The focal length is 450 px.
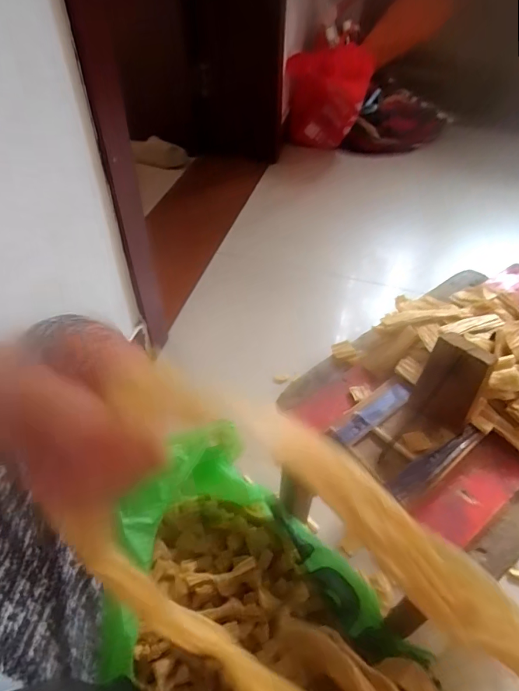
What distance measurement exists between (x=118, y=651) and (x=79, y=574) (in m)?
0.10

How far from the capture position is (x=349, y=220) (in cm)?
155.9

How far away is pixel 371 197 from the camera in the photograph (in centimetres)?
158.1

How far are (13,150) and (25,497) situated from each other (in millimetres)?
377

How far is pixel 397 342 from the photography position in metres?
0.43

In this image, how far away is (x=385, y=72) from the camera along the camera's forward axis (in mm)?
1782

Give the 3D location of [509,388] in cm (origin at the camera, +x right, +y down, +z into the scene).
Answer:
(20.7, 3.5, 37.3)

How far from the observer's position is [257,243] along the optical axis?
1.42 metres

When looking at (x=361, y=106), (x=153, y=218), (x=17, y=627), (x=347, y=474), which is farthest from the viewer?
(x=361, y=106)

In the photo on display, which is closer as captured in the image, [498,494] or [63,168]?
[498,494]

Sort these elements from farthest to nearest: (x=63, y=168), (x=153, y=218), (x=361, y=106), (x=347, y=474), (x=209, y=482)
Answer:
(x=361, y=106)
(x=153, y=218)
(x=63, y=168)
(x=209, y=482)
(x=347, y=474)

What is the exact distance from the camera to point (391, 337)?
1.471 ft

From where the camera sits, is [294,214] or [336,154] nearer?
[294,214]

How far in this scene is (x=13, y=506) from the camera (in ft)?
1.16

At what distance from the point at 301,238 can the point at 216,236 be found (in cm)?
32.7

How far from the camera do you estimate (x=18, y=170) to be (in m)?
0.53

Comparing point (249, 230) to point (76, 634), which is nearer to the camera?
point (76, 634)

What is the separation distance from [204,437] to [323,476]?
0.41m

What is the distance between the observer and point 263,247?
4.697 feet

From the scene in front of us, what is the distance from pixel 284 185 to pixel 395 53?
0.72 meters

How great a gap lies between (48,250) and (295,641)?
22.89 inches

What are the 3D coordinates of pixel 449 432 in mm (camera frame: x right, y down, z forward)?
(155, 71, 367)

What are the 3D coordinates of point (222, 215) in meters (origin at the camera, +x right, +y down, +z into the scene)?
(-0.110, -0.388, 1.344)
